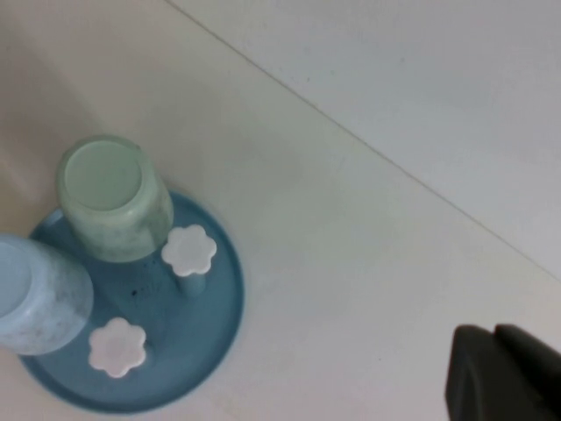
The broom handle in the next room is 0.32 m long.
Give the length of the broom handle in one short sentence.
The broom handle is 0.32 m long.
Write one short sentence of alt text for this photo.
A round blue tray holding two pale cup-like items and two small flower-topped pieces sits on a plain light surface.
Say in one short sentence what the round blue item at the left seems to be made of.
It seems to be made of smooth plastic.
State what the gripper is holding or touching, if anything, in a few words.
Nothing visible
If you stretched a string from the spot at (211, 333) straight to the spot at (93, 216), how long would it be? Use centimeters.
18.0 centimeters
